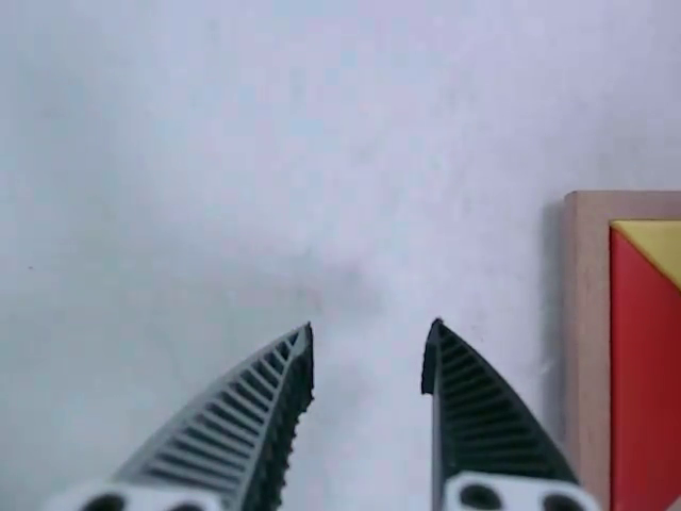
From where the picture was taken, point <609, 155> is about 151 millimeters away.
From point <75, 22> to point <609, 155> it is 178 millimeters.
The distance separating point <316, 455> and point <36, 309> is roughly 104 millimeters.
The z-distance from the camera to point <75, 22> is 162 millimeters.
The estimated depth of point <316, 455> from the camera is 154 millimeters.
From the lens, point <511, 220> is about 152 millimeters away.
The distance from the camera to point <36, 309> is 161 millimeters.
